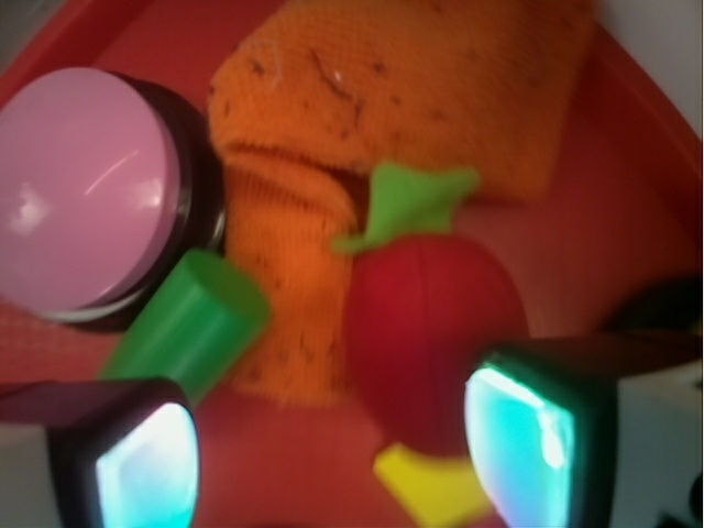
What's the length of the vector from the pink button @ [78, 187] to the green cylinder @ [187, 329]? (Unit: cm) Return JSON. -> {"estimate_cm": 4.9}
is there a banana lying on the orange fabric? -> no, there's no banana on it.
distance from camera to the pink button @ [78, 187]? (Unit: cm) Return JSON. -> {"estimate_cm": 9.2}
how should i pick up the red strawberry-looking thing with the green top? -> gently, around its sides
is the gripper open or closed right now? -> it's open, with a wide gap between the fingers.
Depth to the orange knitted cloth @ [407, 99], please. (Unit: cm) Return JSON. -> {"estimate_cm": 8.6}
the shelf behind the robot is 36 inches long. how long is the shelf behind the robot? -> 36 inches
